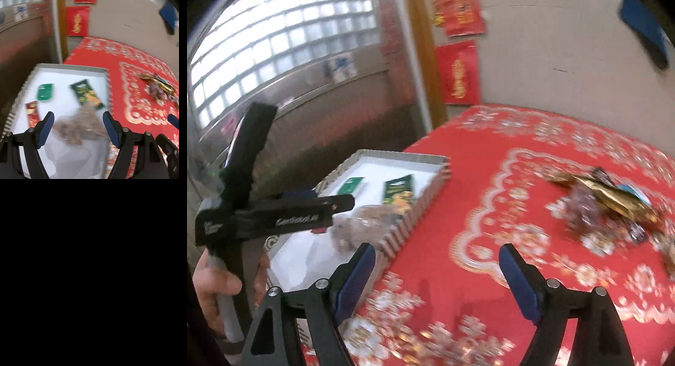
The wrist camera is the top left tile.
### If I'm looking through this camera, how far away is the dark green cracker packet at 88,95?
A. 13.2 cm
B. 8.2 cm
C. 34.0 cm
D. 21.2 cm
D.

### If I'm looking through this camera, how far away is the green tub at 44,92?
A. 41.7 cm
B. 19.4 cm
B.

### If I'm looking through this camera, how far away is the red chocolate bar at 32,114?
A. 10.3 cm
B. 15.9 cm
B.

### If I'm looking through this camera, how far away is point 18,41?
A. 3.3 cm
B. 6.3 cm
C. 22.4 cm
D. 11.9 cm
C.

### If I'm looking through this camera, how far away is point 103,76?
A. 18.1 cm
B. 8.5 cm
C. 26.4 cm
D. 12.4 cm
C.

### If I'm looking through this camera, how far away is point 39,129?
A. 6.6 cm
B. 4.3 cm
A.

